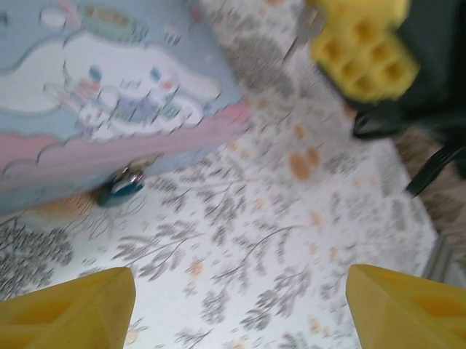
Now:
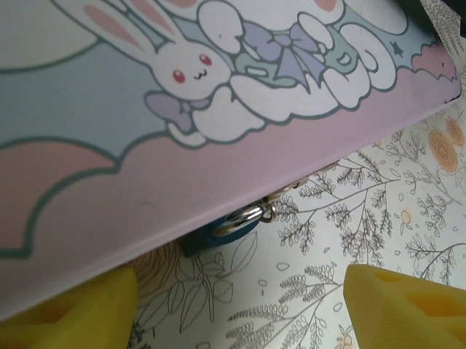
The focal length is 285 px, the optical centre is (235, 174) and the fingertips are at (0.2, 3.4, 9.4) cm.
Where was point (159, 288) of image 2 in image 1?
[80, 215]
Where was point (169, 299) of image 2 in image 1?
[85, 221]
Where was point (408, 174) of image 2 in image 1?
[266, 178]
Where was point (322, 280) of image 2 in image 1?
[187, 229]
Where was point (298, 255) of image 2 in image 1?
[173, 213]
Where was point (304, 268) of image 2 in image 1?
[175, 220]
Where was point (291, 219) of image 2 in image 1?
[171, 191]
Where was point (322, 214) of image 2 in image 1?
[193, 192]
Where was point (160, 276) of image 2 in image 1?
[81, 209]
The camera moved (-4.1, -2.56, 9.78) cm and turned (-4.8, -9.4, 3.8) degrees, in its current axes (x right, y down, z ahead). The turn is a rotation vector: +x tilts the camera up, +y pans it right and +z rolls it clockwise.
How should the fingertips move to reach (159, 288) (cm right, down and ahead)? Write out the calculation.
Match in image 1: (80, 215)
Lens distortion: small
Corrected for the turn = (80, 215) rotated by (4.8, 9.4, -3.8) degrees = (139, 197)
Shift in y = 197 − 288 = -91 px
Pixels from centre = 197 − 174 = 23 px
Depth = (focal length × move down − pixels from centre × move ahead) ÷ shift = (285 × (-2.56) − 23 × 9.78) ÷ (-91) = (-729.6 − 224.94) ÷ (-91) = -954.54 ÷ (-91) = 10.5 cm
Right of the camera = (x − centre x) × depth ÷ focal length = (159 − 235) × 10.5 ÷ 285 = -2.8 cm
Down from the camera = (y − centre y) × depth ÷ focal length = (288 − 174) × 10.5 ÷ 285 = 4.2 cm
From the fingertips = (right, down, depth) − fingertips = (-2.8, 4.2, 10.5) − (0.2, 3.4, 9.4) = (-3.0, 0.8, 1.1) cm
Would the fingertips close on that exact spot? maybe
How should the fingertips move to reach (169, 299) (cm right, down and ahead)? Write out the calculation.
Match in image 1: (85, 221)
Lens distortion: small
Corrected for the turn = (85, 221) rotated by (4.8, 9.4, -3.8) degrees = (144, 202)
Shift in y = 202 − 299 = -97 px
Pixels from centre = 202 − 174 = 28 px
Depth = (focal length × move down − pixels from centre × move ahead) ÷ shift = (285 × (-2.56) − 28 × 9.78) ÷ (-97) = (-729.6 − 273.84) ÷ (-97) = -1003.44 ÷ (-97) = 10.3 cm
Right of the camera = (x − centre x) × depth ÷ focal length = (169 − 235) × 10.3 ÷ 285 = -2.4 cm
Down from the camera = (y − centre y) × depth ÷ focal length = (299 − 174) × 10.3 ÷ 285 = 4.5 cm
From the fingertips = (right, down, depth) − fingertips = (-2.4, 4.5, 10.3) − (0.2, 3.4, 9.4) = (-2.6, 1.1, 0.9) cm
Would the fingertips close on that exact spot? maybe
